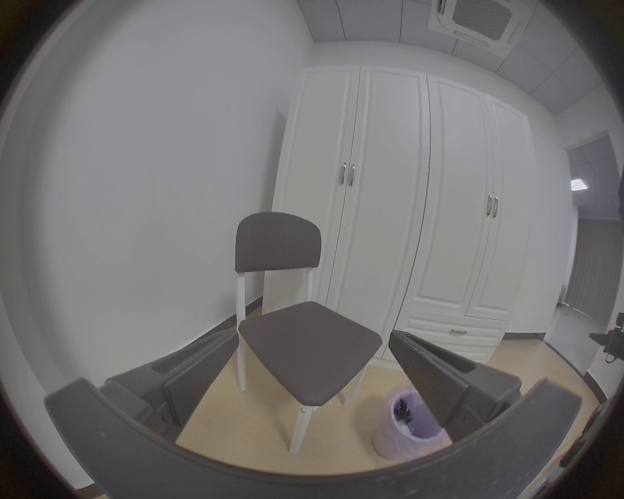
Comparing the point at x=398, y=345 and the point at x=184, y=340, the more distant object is the point at x=184, y=340.
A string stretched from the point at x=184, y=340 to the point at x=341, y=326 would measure 81.6 cm.
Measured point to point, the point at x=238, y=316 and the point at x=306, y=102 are 113.9 cm apart.
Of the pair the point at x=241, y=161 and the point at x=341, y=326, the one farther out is the point at x=241, y=161.
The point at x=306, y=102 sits 78.7 cm from the camera.
